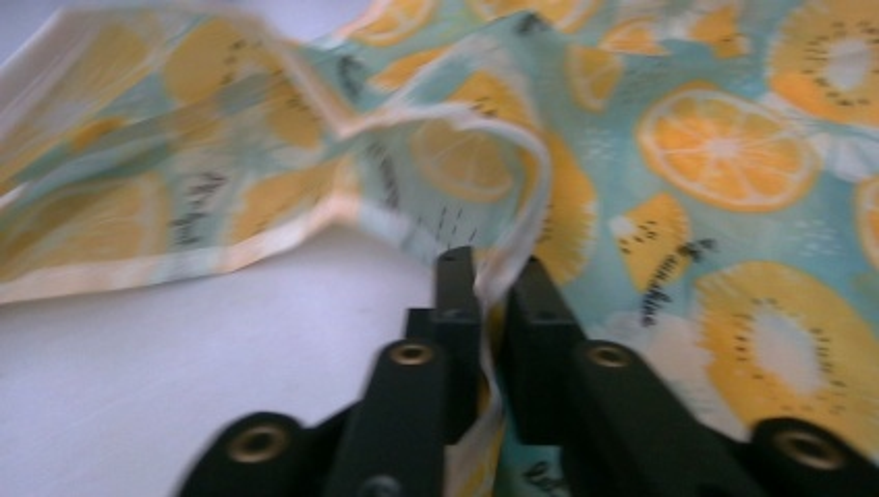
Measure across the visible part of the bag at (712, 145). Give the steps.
Real size ≈ 4.5 cm
Opposite edges: (645, 114), (805, 189)
Size in the image = √((805 - 645)² + (189 - 114)²) = 177 px
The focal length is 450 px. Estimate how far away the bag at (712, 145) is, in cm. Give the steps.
Depth = focal length · real size / size in the image = 450 · 4.5 / 177 = 11.4 cm
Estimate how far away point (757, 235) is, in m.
0.098
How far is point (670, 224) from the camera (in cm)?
10.3
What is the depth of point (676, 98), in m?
0.136
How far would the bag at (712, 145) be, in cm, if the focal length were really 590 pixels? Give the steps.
Depth = focal length · real size / size in the image = 590 · 4.5 / 177 = 15.0 cm
